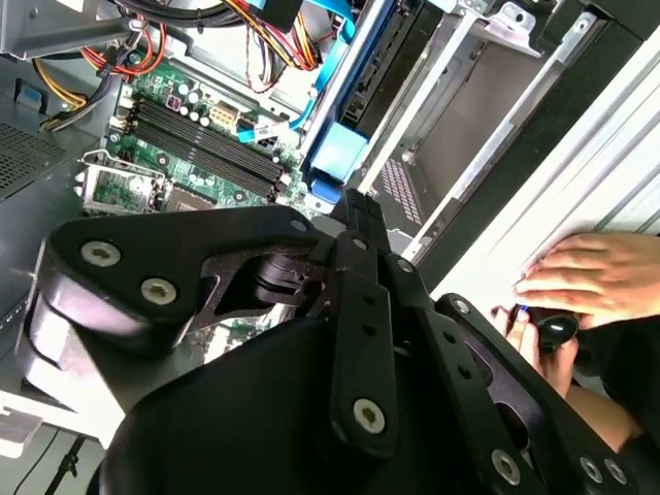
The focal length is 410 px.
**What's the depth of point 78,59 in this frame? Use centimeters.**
33.0

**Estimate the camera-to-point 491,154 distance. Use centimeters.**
20.0

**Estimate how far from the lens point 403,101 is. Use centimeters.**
20.7

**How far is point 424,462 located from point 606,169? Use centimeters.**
40.8

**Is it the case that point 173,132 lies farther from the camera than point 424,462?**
yep

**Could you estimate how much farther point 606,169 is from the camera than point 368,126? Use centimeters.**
16.9

